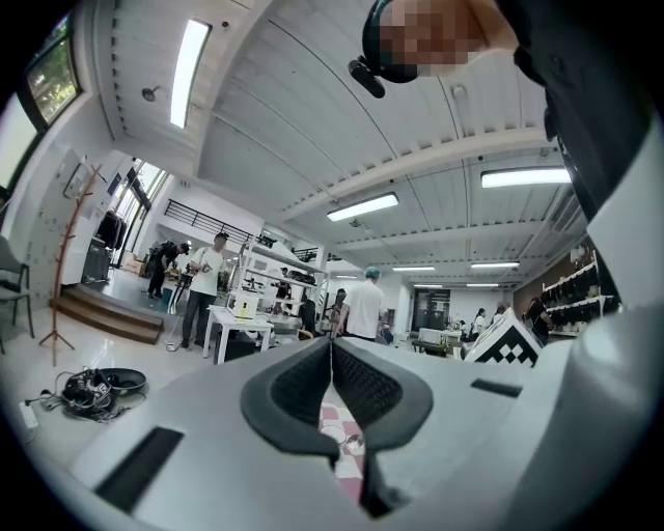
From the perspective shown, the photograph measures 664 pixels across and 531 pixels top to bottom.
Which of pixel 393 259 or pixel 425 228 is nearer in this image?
pixel 425 228

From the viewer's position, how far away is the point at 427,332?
8.660 feet

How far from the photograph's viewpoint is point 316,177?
2168 millimetres

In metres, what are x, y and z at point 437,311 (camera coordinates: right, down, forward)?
(3.940, 1.777, 4.988)

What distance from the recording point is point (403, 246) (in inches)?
151.89

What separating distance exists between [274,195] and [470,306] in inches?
274.71

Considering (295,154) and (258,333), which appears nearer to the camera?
(295,154)

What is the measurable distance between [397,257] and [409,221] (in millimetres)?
2060

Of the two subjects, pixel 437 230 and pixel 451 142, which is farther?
pixel 437 230

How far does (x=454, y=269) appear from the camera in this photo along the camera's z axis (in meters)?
4.26

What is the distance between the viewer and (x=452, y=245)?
10.464ft

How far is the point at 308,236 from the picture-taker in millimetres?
4034

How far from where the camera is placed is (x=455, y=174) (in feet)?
4.88

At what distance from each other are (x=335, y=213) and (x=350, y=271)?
2.92 m

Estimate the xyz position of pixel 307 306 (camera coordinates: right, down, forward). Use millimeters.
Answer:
(-423, 787, 2791)

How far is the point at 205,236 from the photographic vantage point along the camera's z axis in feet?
19.75

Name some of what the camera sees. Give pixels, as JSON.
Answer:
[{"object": "cup", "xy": [334, 435]}]

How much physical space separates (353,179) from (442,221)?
6.084 feet
